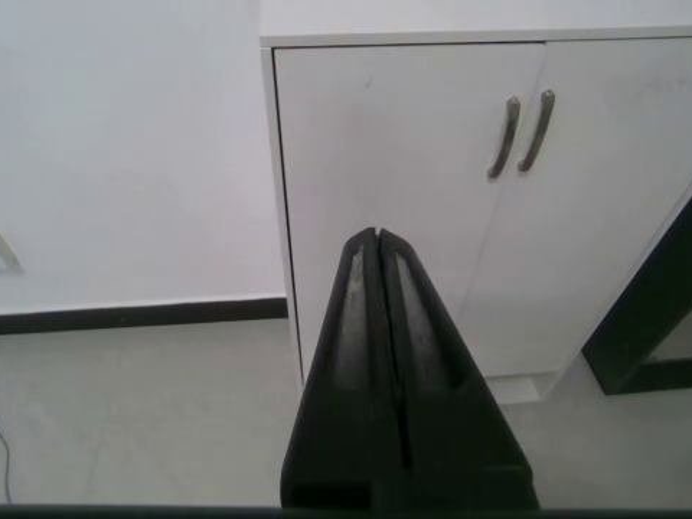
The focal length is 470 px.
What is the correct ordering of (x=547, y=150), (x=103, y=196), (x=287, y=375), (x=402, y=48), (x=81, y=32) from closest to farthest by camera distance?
(x=402, y=48), (x=547, y=150), (x=81, y=32), (x=103, y=196), (x=287, y=375)

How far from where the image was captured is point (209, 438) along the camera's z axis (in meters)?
0.916

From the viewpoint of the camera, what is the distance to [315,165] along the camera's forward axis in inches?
18.39

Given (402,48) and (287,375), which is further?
(287,375)

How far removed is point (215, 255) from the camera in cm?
93.3

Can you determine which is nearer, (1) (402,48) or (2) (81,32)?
(1) (402,48)

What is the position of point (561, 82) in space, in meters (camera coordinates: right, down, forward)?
(0.199, -0.163, 0.441)

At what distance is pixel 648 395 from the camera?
1.030 meters

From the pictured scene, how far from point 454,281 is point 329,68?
347 mm

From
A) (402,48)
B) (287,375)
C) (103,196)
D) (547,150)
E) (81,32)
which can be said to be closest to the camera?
(402,48)

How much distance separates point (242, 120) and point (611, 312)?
0.786 m

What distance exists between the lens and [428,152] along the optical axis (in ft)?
1.557

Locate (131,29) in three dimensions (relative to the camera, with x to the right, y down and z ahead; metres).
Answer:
(-0.282, -0.303, 0.619)

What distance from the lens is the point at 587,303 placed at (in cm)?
71.8

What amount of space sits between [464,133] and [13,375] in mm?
1033

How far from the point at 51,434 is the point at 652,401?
1.244 m

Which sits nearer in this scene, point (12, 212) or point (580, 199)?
point (580, 199)

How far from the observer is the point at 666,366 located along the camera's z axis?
3.284 feet

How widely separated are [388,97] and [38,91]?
1.765ft

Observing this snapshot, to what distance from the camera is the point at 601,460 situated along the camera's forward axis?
93.4 centimetres

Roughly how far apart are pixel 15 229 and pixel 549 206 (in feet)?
2.871

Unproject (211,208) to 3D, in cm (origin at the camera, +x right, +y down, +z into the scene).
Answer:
(-24.1, -9.2, 84.4)

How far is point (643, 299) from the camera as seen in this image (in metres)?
0.846
